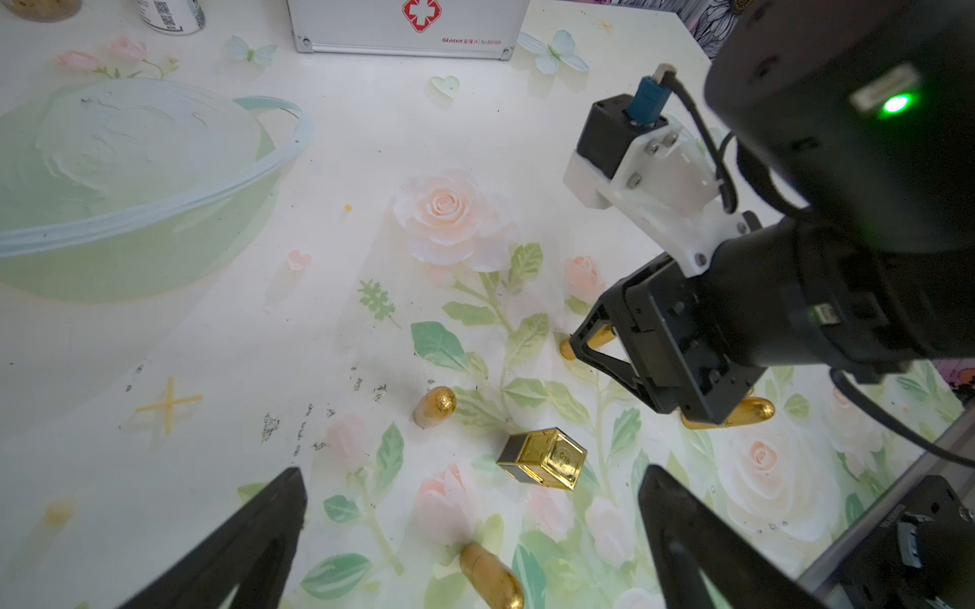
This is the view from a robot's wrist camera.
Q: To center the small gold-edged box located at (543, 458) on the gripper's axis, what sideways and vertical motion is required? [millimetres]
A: right: 37, down: 75
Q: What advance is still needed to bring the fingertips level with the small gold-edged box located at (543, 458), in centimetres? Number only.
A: 7.0
